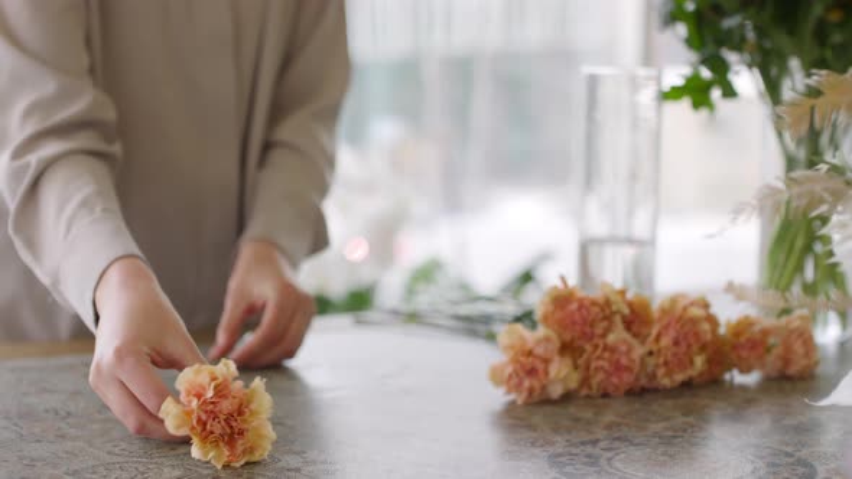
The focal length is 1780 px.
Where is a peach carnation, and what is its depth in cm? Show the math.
Pixel: (221, 414)
Endpoints: (176, 381), (267, 450)
Size in pixels = sqrt((267 - 176)**2 + (450 - 381)**2) = 114 px
Real size ~ 7.9 cm
Distance = focal length * real size / size in pixels = 1780 * 7.9 / 114 = 123.4 cm
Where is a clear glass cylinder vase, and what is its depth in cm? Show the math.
Pixel: (620, 176)
Endpoints: (617, 286), (623, 69)
Size in pixels = sqrt((623 - 617)**2 + (286 - 69)**2) = 217 px
Real size ~ 20.2 cm
Distance = focal length * real size / size in pixels = 1780 * 20.2 / 217 = 165.7 cm
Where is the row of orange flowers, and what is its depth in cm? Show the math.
Pixel: (640, 346)
Endpoints: (501, 349), (813, 341)
Size in pixels = sqrt((813 - 501)**2 + (349 - 341)**2) = 312 px
Real size ~ 25.8 cm
Distance = focal length * real size / size in pixels = 1780 * 25.8 / 312 = 147.2 cm
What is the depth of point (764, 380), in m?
1.57
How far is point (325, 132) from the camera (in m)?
1.74
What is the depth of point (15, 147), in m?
1.48
